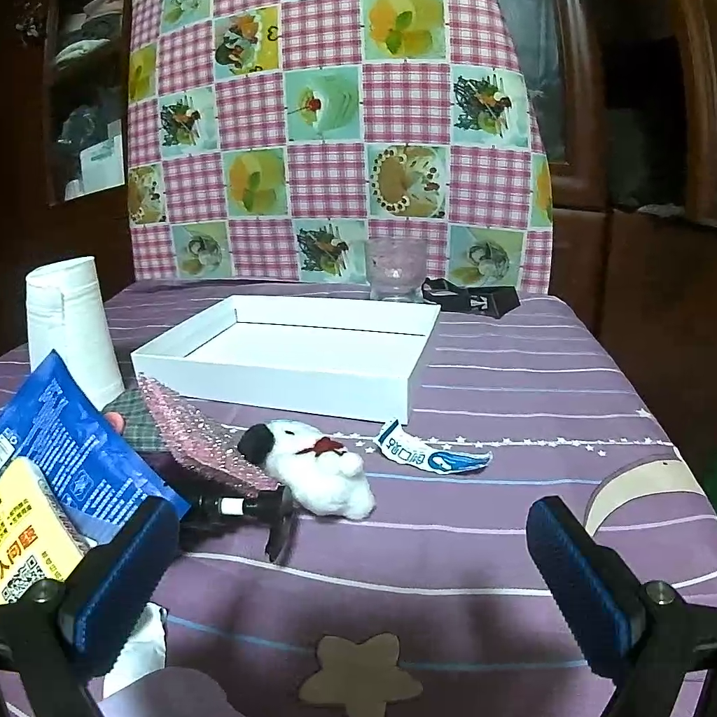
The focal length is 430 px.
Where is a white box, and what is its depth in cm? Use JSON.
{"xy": [314, 356], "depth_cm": 44.9}
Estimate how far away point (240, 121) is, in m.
0.590
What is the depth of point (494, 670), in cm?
14.3
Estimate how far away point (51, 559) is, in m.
0.143
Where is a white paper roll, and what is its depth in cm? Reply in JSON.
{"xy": [66, 314], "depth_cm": 31.4}
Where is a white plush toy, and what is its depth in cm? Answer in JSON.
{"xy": [326, 479], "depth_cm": 21.5}
